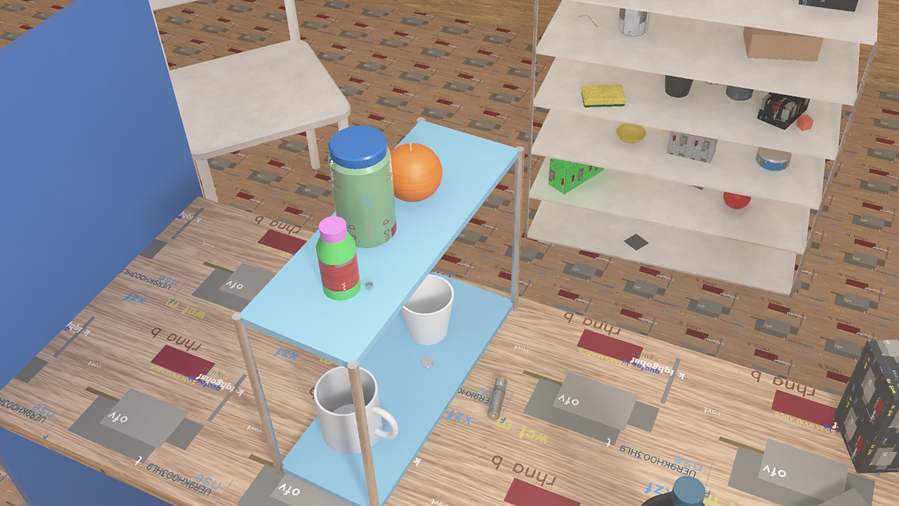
1. What depth does the camera see the jar near (x=363, y=184) at?
Roughly 103 centimeters.
2. What depth does the camera see the mug near (x=341, y=402) at?
Roughly 130 centimeters.
3. What depth does the camera see the cup near (x=429, y=302) at?
Roughly 141 centimeters.
4. What depth does the camera see the battery near (x=497, y=398) at?
Roughly 131 centimeters.
5. What depth does the camera see point (x=846, y=379) at?
Roughly 225 centimeters.
